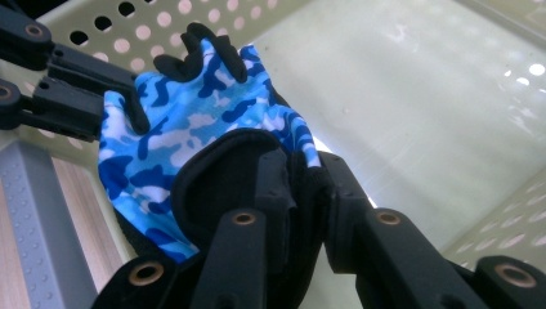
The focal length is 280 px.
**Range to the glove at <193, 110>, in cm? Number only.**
9.2

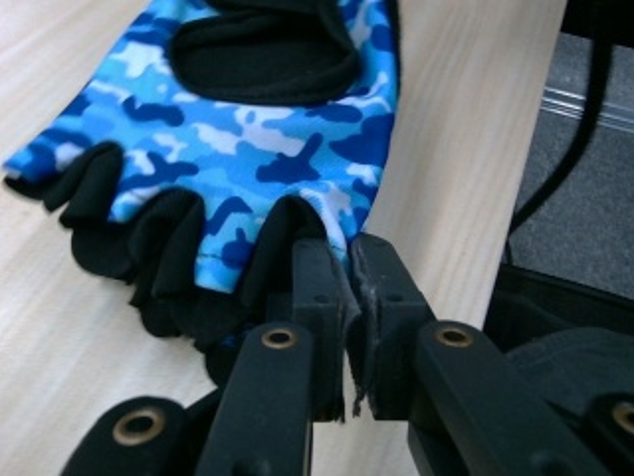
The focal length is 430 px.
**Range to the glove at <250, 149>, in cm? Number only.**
9.0

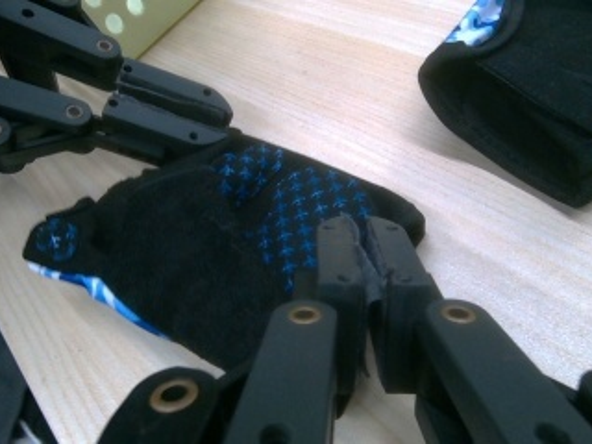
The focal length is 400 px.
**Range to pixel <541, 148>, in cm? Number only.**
11.4

